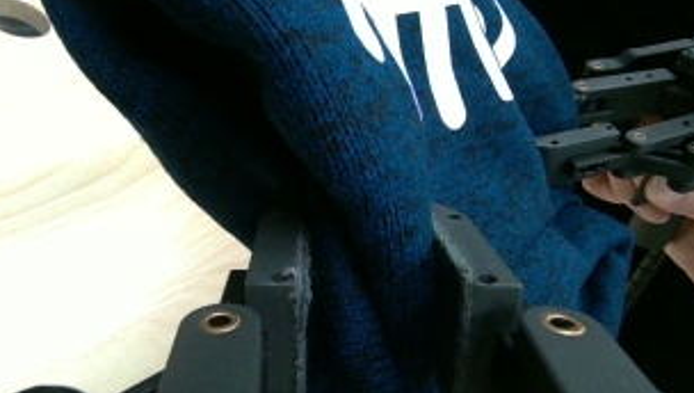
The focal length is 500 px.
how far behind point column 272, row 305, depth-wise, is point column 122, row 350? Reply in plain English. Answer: From the camera, point column 122, row 350 is more distant than point column 272, row 305 by 18.5 cm.
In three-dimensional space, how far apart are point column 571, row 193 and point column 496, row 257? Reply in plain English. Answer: distance from point column 571, row 193 to point column 496, row 257 is roughly 17.1 cm
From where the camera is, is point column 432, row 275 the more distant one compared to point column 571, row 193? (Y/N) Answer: N.
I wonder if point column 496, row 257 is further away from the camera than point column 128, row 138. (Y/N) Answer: N.
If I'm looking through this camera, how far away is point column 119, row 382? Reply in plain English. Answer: In camera coordinates, point column 119, row 382 has a depth of 24.7 cm.
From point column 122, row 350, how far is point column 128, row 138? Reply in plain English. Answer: As the crow flies, point column 122, row 350 to point column 128, row 138 is 16.9 cm.
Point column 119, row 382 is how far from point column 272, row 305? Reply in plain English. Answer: The direct distance between point column 272, row 305 and point column 119, row 382 works out to 21.8 cm.
